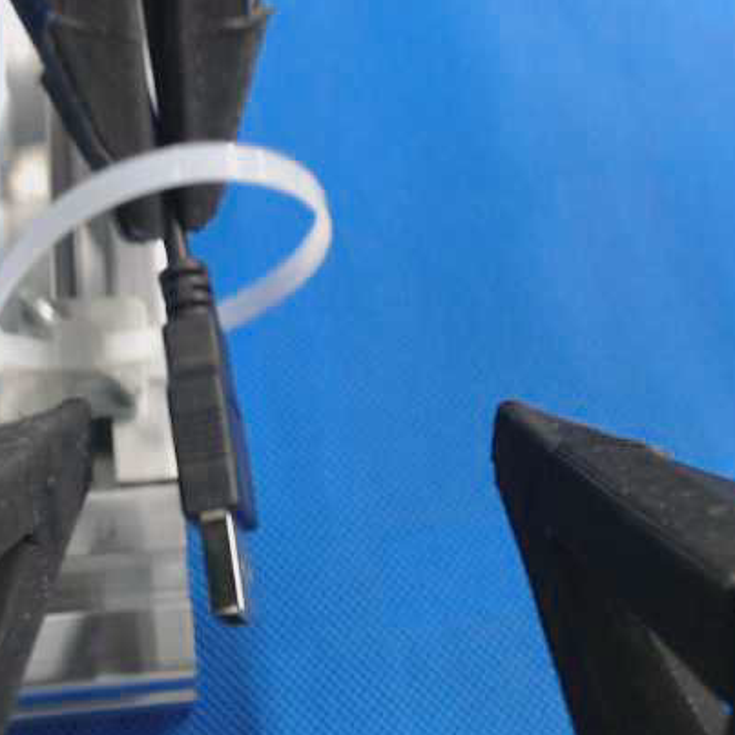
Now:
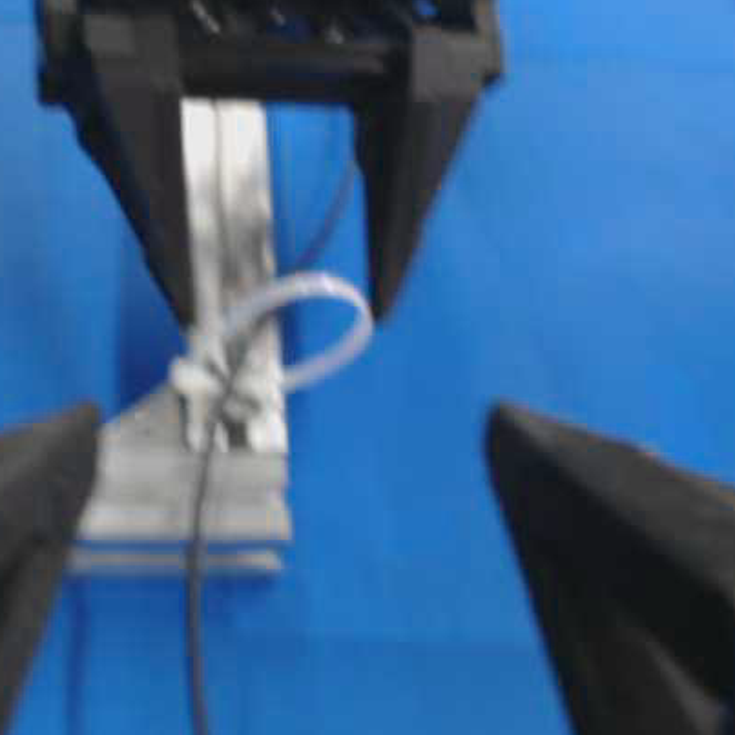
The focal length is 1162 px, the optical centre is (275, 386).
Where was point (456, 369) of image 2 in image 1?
[525, 243]
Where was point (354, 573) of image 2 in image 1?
[355, 694]
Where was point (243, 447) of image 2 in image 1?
[111, 479]
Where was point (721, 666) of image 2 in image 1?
on the gripper
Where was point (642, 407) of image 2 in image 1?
out of view
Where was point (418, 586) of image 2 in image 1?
[480, 708]
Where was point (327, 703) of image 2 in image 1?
out of view
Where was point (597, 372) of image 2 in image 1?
out of view
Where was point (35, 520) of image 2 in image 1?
on the gripper
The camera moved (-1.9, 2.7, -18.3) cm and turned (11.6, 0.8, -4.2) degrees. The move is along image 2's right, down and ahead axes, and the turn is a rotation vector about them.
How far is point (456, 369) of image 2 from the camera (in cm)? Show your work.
Same point in image 1: (525, 243)
Lens distortion: small
Corrected for the turn = (525, 243) rotated by (-11.6, -0.8, 4.2) degrees = (508, 497)
Disparity in y = 497 - 369 = 128 px
Pixels from centre = 497 - 386 = 111 px
Depth = (focal length · move down - pixels from centre · move ahead) / disparity = (1162 · 2.7 - 111 · (-18.3)) / 128 = (3137.4 - (-2031.3)) / 128 = 5168.7 / 128 = 40.4 cm
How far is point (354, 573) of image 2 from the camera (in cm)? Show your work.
Same point in image 1: (355, 694)
Lens distortion: small
Corrected for the turn = (355, 694) rotated by (-11.6, -0.8, 4.2) degrees = (311, 968)
Disparity in y = 968 - 573 = 395 px
Pixels from centre = 968 - 386 = 582 px
Depth = (focal length · move down - pixels from centre · move ahead) / disparity = (1162 · 2.7 - 582 · (-18.3)) / 395 = (3137.4 - (-10650.6)) / 395 = 13788 / 395 = 34.9 cm
